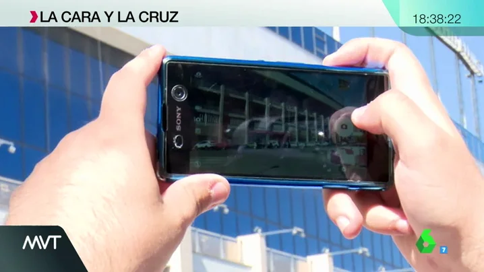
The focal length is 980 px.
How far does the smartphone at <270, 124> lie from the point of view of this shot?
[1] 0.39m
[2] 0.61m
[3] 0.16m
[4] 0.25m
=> 2
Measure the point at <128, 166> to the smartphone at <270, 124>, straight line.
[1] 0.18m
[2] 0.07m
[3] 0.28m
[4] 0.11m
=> 4
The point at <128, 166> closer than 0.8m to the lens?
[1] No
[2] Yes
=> 2
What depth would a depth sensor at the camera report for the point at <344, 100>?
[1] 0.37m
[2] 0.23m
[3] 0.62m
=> 3
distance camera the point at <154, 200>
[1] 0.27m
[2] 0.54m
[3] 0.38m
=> 2
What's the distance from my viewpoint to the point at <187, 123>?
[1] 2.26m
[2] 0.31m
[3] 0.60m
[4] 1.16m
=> 3
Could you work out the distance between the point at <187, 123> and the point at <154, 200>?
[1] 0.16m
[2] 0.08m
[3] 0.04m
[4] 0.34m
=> 2
